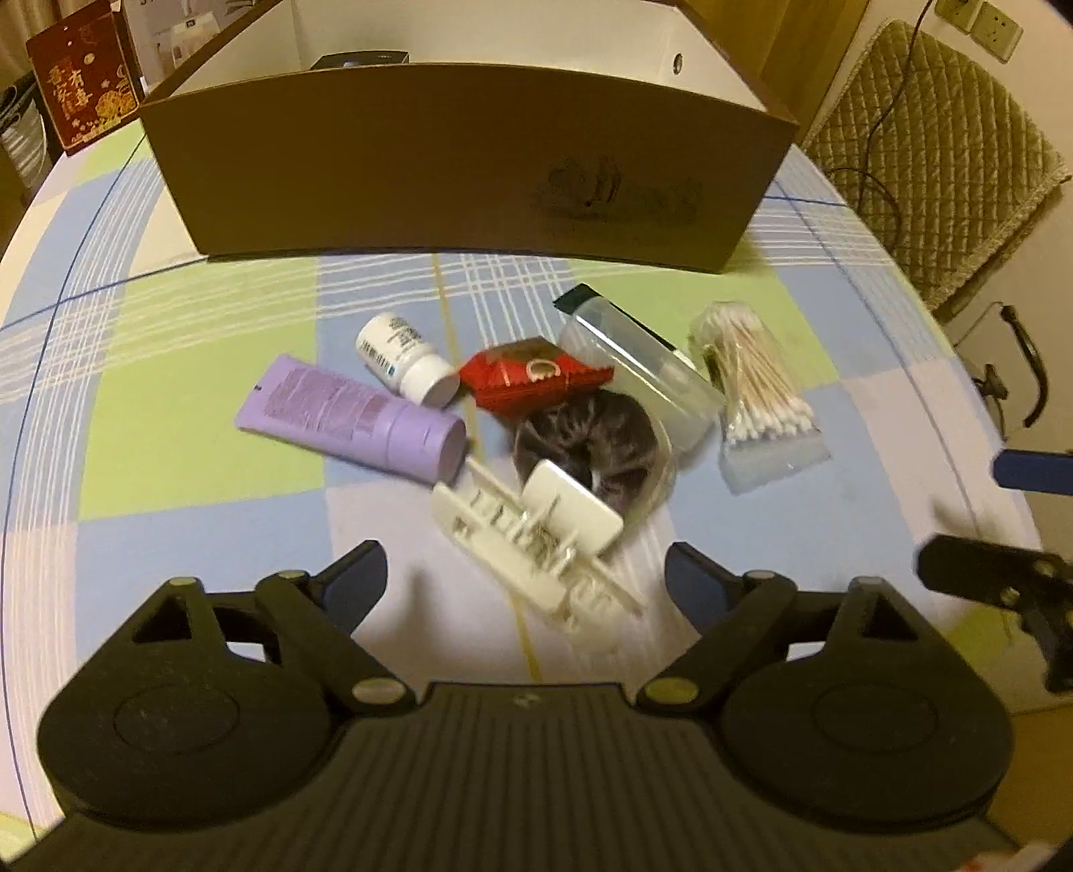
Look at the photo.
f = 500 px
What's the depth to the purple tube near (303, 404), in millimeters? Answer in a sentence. The camera sees the purple tube near (303, 404) at a depth of 207 millimeters.
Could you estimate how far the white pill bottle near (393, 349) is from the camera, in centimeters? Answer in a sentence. The distance from the camera to the white pill bottle near (393, 349) is 21.3 centimeters.
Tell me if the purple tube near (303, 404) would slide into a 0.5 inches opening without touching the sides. No.
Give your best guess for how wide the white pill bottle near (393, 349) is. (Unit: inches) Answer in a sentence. The white pill bottle near (393, 349) has a width of 1.1 inches.
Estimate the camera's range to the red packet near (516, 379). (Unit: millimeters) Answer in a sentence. The camera sees the red packet near (516, 379) at a depth of 184 millimeters.
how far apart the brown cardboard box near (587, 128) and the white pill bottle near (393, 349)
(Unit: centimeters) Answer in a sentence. Measured point to point, the brown cardboard box near (587, 128) and the white pill bottle near (393, 349) are 13.8 centimeters apart.
